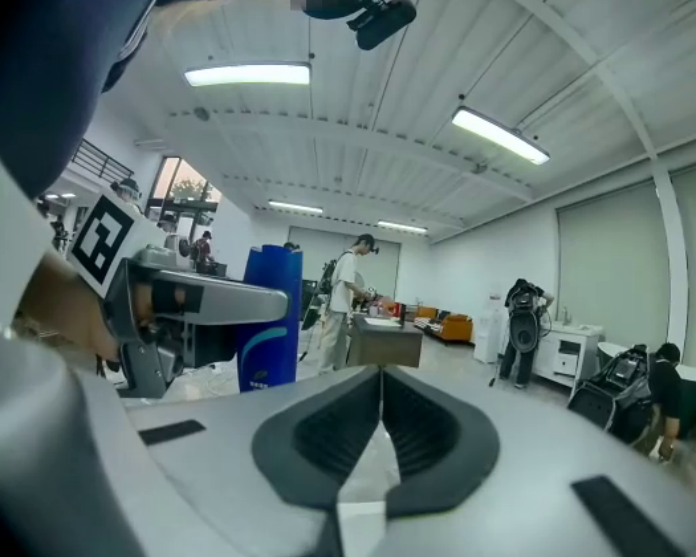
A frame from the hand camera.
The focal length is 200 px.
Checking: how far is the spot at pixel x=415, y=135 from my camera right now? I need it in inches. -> I'd estimate 79.7 inches.
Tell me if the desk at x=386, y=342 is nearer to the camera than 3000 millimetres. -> yes
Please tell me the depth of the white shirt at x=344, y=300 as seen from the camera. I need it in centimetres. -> Roughly 211.2 centimetres.
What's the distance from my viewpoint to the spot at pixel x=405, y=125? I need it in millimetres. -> Maybe 1901 millimetres.
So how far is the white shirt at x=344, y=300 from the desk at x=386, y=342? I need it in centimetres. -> About 76.9 centimetres.
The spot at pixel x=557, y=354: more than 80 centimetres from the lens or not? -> yes
